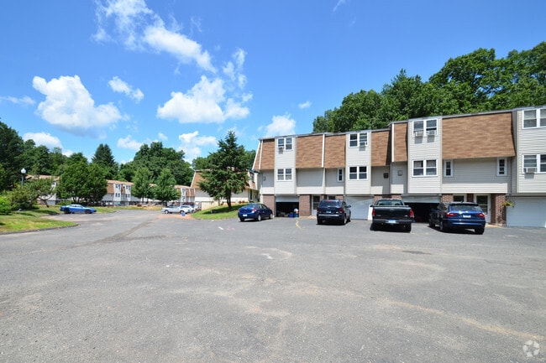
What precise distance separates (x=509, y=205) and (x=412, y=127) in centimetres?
931

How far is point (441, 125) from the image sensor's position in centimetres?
2252

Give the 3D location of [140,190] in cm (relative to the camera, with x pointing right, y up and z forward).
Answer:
(-3124, -218, 6400)

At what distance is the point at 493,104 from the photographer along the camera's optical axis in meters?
34.1

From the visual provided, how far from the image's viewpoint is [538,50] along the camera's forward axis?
37094 millimetres

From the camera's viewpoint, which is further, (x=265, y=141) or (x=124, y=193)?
(x=124, y=193)

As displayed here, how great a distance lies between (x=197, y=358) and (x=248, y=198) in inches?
1856

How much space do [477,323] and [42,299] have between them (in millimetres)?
7355

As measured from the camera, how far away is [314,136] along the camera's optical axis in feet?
94.6

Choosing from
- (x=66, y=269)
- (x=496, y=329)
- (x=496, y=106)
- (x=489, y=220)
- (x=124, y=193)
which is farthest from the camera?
(x=124, y=193)

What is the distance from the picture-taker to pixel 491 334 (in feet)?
12.1

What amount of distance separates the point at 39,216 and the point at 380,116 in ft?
143

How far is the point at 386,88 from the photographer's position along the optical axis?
51.4 metres

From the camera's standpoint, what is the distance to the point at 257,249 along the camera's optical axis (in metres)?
10.1

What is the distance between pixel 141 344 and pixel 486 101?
1810 inches

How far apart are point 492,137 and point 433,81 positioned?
23.1 metres

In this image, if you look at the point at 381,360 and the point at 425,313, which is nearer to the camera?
the point at 381,360

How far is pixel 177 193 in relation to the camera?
208 feet

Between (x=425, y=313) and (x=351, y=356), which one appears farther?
(x=425, y=313)

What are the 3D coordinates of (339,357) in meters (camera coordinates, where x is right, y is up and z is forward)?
(0.77, -2.03, 3.12)

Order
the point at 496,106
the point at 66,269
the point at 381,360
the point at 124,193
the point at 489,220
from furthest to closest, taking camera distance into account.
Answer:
the point at 124,193, the point at 496,106, the point at 489,220, the point at 66,269, the point at 381,360

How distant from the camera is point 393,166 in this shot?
81.1 feet

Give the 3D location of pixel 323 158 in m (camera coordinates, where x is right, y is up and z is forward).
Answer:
(5.19, 2.40, 27.70)
